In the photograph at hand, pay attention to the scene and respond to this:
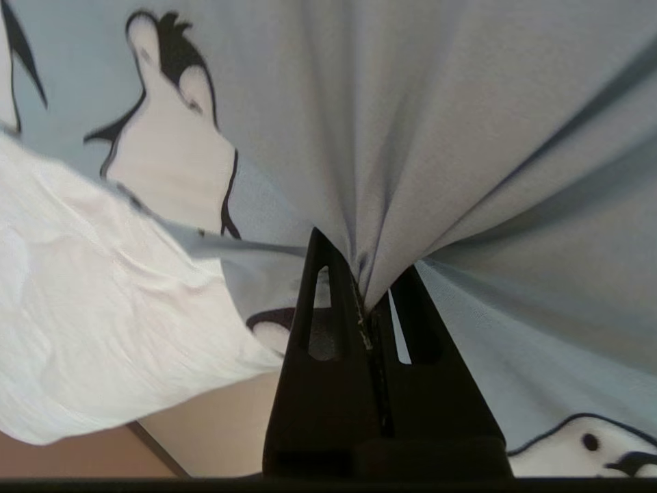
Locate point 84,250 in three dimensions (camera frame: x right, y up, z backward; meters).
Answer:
(-0.329, -0.005, -0.584)

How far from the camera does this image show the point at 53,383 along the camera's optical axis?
0.786m

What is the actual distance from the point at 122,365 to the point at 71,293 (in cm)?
13.5

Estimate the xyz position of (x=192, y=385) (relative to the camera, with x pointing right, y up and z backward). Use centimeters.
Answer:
(-20.1, -20.5, -64.3)

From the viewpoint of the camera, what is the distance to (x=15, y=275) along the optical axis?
0.677 m

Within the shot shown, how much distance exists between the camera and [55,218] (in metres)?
0.578

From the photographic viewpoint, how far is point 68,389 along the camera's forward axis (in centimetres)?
77.8

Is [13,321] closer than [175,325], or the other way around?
[175,325]

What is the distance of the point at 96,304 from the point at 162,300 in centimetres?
13.3

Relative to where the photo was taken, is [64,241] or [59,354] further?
[59,354]

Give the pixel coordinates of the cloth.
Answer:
(432, 136)

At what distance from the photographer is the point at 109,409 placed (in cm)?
76.3

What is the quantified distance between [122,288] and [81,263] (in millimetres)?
72

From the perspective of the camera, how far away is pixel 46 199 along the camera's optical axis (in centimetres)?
56.7

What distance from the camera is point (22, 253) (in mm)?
644

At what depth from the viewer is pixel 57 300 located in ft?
2.182

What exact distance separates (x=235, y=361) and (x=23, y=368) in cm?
49.8
